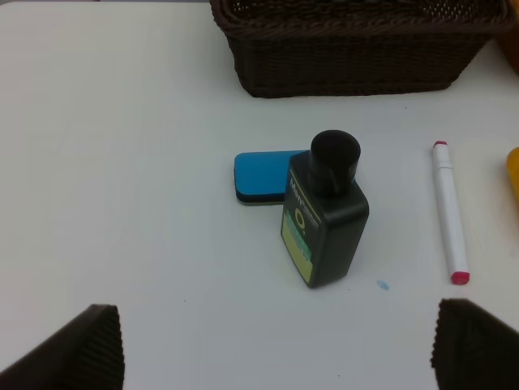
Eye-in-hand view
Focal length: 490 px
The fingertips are 249 mm off the tabletop.
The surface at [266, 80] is 31 mm above the tabletop.
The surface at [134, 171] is 0 mm above the tabletop.
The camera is 367 mm above the tabletop.
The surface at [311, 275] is 25 mm above the tabletop.
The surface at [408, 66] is 45 mm above the tabletop.
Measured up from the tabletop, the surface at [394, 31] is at 100 mm.
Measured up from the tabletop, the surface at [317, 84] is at 23 mm.
